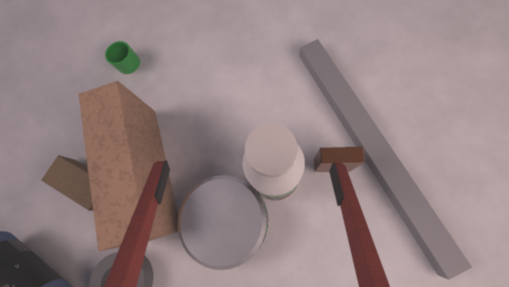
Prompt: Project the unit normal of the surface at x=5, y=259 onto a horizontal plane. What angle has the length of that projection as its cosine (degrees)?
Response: 33

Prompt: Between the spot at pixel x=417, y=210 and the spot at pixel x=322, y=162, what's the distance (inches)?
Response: 4.0

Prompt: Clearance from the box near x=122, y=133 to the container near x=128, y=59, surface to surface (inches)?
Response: 2.5

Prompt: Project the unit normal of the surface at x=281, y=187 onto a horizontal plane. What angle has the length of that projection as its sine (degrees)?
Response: 72

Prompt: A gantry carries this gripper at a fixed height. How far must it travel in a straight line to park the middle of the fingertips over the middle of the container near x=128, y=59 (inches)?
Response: 9.7

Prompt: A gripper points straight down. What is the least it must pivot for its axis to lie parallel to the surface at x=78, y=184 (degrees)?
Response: 90

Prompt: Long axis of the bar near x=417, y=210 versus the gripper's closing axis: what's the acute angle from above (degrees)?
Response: 64

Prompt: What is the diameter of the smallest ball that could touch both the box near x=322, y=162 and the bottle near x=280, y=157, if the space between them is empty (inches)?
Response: 0.7

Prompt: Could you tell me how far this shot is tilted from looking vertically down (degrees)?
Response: 16

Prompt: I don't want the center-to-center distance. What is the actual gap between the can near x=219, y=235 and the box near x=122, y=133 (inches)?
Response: 0.3

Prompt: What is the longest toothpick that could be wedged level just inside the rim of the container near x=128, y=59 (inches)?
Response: 1.1

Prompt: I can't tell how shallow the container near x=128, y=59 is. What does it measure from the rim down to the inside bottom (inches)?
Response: 0.9

